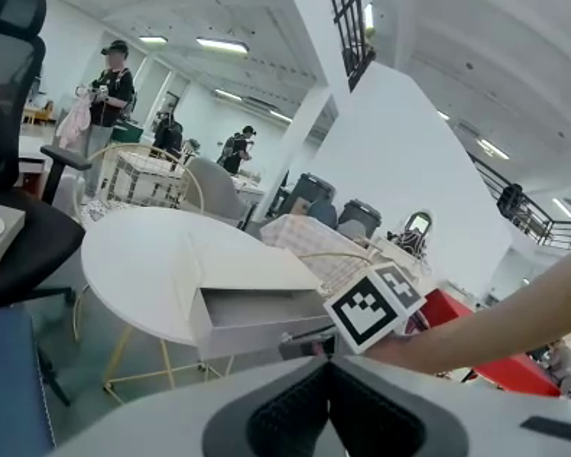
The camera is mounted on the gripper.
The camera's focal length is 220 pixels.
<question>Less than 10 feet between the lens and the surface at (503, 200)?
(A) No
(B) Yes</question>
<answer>(A)</answer>
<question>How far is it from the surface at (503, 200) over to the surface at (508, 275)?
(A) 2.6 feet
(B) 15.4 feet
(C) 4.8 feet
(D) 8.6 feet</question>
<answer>(D)</answer>
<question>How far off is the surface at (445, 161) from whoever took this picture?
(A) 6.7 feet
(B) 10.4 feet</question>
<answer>(B)</answer>
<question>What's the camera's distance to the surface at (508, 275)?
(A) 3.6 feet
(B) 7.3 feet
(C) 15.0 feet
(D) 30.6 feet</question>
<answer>(C)</answer>
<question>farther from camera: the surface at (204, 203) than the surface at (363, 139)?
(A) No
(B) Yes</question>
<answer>(A)</answer>
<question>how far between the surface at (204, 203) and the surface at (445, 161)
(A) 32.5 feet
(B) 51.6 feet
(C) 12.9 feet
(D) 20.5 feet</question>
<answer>(C)</answer>
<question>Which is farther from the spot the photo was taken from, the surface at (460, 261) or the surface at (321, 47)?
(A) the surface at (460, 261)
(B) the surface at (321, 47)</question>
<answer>(A)</answer>
